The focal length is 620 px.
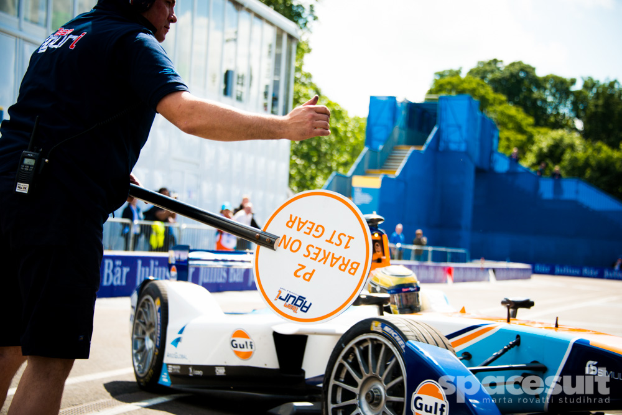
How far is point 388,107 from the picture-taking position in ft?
39.1

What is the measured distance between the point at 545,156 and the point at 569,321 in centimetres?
5214

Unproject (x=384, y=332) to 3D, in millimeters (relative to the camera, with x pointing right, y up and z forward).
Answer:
(355, -601, 2982)

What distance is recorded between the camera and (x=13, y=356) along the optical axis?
222cm

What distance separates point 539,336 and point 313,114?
210 cm

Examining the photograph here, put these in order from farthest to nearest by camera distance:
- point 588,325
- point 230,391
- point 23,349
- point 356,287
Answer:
1. point 588,325
2. point 230,391
3. point 356,287
4. point 23,349

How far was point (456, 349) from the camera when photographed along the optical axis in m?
3.75

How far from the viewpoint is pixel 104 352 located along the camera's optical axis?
5.98m

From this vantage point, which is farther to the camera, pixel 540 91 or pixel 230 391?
pixel 540 91

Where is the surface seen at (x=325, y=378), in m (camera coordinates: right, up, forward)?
(0.08, -0.89, 3.22)

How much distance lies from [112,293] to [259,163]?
37.6 ft

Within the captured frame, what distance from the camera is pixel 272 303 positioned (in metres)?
2.89

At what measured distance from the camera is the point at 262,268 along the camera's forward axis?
9.45 feet

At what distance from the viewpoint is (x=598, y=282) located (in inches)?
1246

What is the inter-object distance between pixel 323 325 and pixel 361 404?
87 cm

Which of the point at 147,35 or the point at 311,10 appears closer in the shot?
the point at 147,35

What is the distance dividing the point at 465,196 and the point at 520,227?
9695 mm

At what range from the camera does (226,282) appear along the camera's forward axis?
13.2 meters

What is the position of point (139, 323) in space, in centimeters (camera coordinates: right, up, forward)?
(-137, -93, 497)

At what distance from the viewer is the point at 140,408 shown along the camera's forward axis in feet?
13.6

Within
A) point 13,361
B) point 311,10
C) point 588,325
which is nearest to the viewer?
point 13,361

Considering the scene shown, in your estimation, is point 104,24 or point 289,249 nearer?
point 104,24

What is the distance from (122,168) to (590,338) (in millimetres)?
2663
